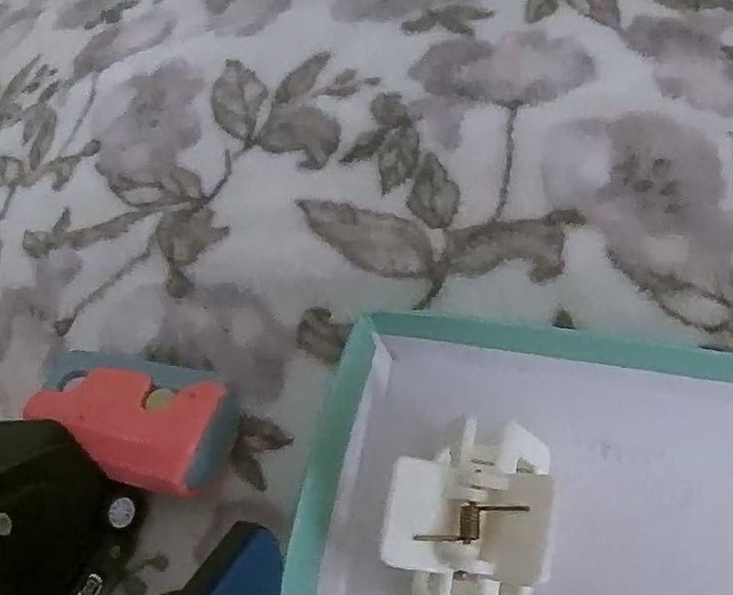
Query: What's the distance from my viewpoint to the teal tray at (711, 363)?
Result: 136 millimeters
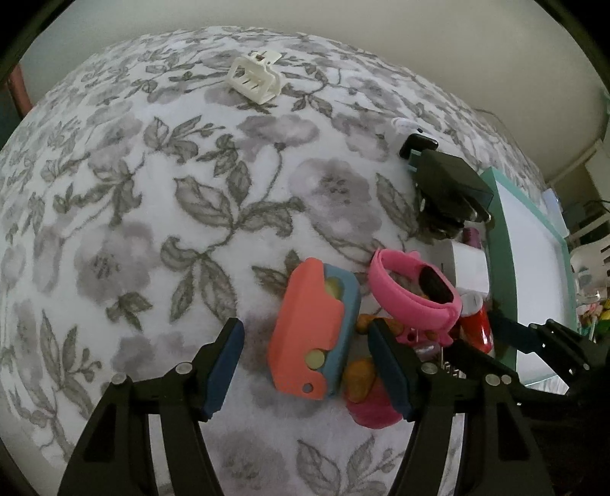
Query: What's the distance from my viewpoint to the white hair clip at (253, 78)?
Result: 174 millimeters
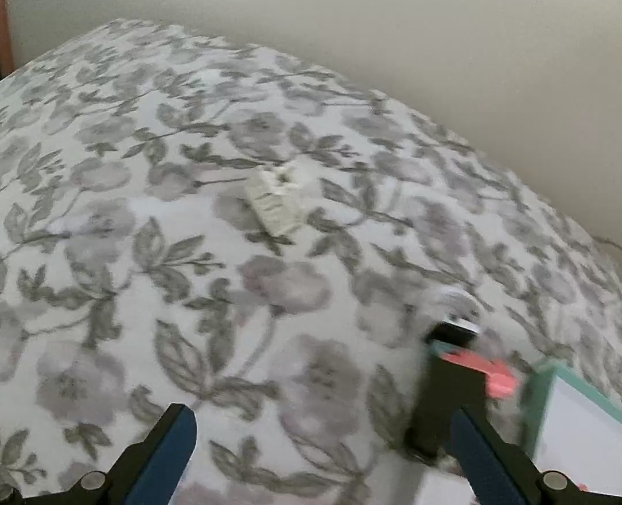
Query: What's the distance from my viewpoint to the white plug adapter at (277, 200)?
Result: 258 millimeters
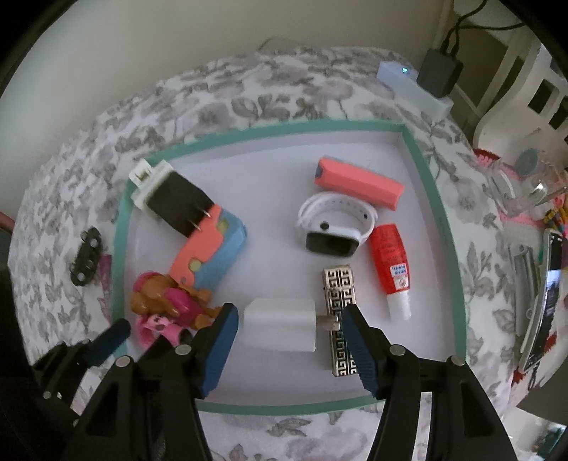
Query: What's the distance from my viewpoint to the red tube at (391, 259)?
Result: 148 millimeters
